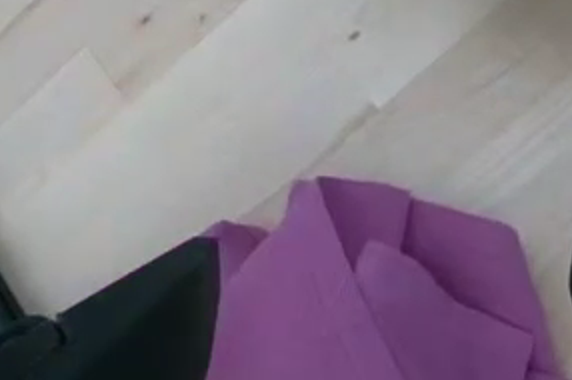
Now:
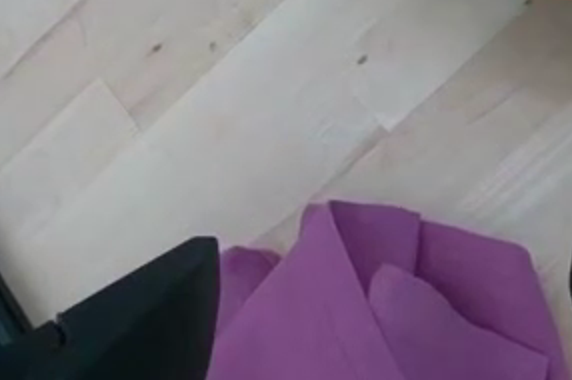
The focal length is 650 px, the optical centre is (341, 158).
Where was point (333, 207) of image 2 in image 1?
[321, 183]
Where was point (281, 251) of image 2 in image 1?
[268, 227]
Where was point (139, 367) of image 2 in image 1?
on the gripper
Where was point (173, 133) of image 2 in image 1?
[161, 106]
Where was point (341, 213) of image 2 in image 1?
[329, 189]
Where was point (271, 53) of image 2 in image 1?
[261, 26]
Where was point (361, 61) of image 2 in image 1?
[353, 36]
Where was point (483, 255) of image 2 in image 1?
[472, 233]
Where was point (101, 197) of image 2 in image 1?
[87, 169]
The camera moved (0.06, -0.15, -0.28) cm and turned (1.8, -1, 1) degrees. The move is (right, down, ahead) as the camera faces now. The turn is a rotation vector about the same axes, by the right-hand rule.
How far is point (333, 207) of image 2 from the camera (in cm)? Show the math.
Same point in image 1: (321, 183)
Lens distortion: small
With the camera's turn undone = (321, 183) rotated by (-1.8, 1, -1) degrees = (333, 204)
Shift in y = 204 - 207 = -3 px, too small to triangulate
Depth ≈ 27.0 cm
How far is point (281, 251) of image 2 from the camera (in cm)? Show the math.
Same point in image 1: (268, 227)
Lens distortion: small
With the camera's turn undone = (268, 227) rotated by (-1.8, 1, -1) degrees = (281, 249)
Shift in y = 249 - 251 = -2 px, too small to triangulate
Depth ≈ 32.0 cm
